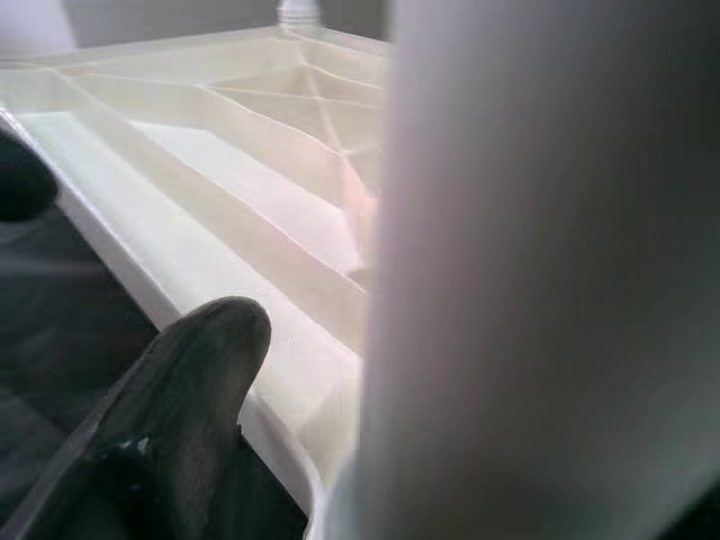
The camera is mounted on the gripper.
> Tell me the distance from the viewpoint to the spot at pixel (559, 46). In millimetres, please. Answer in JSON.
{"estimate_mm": 65}
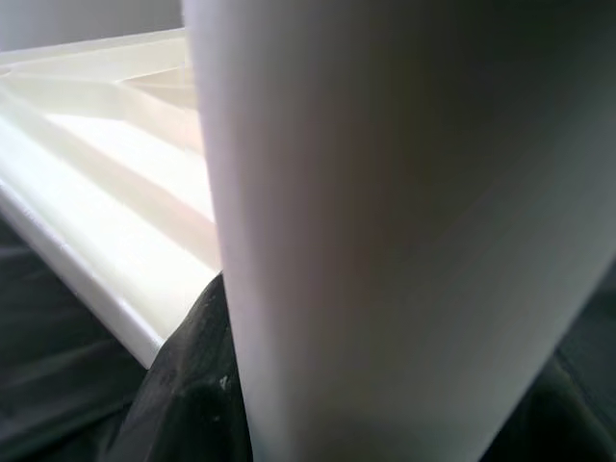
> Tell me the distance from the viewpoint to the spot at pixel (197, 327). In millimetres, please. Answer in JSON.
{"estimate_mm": 63}
